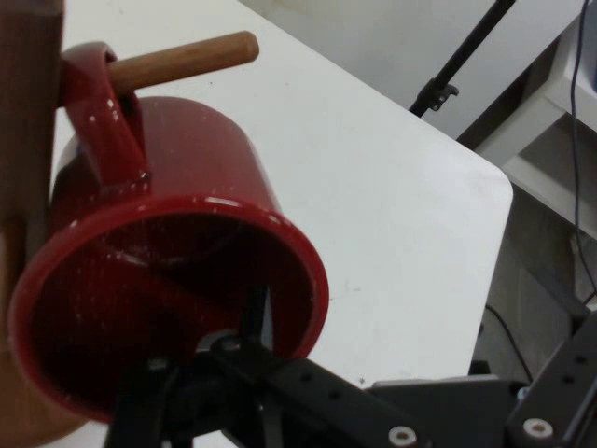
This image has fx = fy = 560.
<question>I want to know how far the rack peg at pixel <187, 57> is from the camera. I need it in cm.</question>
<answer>Roughly 16.9 cm from the viewpoint.</answer>
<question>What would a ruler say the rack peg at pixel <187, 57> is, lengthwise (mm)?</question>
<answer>45 mm or so.</answer>
